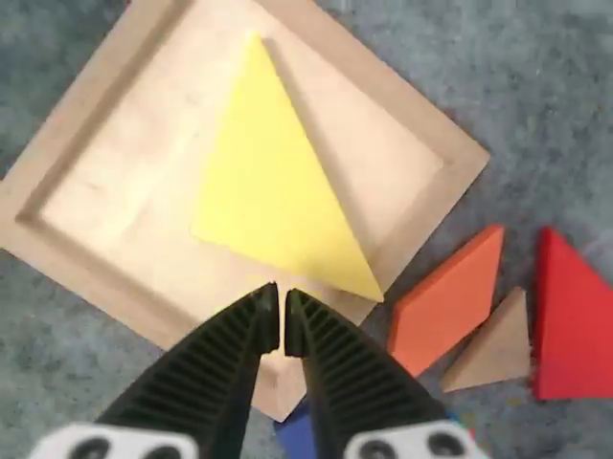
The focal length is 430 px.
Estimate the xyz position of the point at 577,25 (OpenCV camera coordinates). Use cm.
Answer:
(9.3, -7.3, 15.4)

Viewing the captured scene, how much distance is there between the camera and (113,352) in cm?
15.3

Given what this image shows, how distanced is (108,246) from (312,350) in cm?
8.4

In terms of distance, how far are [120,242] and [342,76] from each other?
0.09 m

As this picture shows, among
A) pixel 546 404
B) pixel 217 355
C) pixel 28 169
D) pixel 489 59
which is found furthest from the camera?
pixel 546 404

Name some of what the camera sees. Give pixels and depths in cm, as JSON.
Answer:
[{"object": "tray", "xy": [406, 110], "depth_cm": 14.4}]

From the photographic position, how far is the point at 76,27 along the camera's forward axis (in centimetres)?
13.7

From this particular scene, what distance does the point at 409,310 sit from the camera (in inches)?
6.07

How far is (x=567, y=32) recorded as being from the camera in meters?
0.15

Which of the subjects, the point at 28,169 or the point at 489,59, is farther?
the point at 489,59

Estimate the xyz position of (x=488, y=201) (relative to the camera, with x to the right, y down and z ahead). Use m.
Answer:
(0.064, -0.011, 0.160)

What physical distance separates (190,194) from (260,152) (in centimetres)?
2.8

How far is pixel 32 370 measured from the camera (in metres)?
0.15

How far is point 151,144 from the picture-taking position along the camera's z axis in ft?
0.46

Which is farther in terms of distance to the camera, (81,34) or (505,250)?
(505,250)

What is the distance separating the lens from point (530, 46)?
6.05 inches

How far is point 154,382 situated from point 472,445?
6.0 cm

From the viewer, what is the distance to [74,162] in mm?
139
